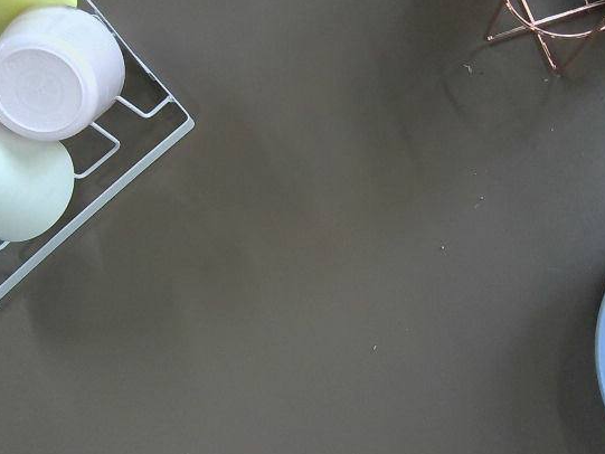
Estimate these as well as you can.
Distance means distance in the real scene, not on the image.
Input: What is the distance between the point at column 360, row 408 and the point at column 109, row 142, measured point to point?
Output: 290 mm
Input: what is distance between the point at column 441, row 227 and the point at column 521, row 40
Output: 165 mm
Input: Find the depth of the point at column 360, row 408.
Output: 381 mm
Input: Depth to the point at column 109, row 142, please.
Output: 428 mm
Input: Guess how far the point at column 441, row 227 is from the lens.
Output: 398 mm
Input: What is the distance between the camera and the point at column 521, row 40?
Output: 417 mm
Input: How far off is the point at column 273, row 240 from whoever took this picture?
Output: 406 mm
